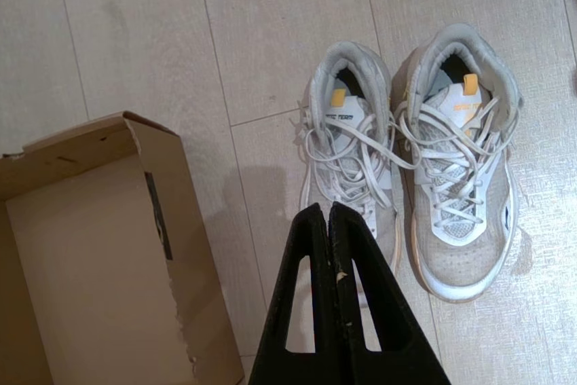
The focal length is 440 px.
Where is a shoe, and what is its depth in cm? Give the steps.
Location: (459, 109)
Endpoints: (449, 300), (463, 24)
Size in pixels = √((463 − 449)² + (300 − 24)²) = 276 px
Real size ≈ 28.9 cm
Distance = focal length × real size ÷ size in pixels = 440 × 28.9 ÷ 276 = 46.1 cm
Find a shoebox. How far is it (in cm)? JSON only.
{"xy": [45, 270], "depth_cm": 65.5}
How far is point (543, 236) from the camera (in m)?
0.479
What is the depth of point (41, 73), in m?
0.635
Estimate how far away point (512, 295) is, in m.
0.489
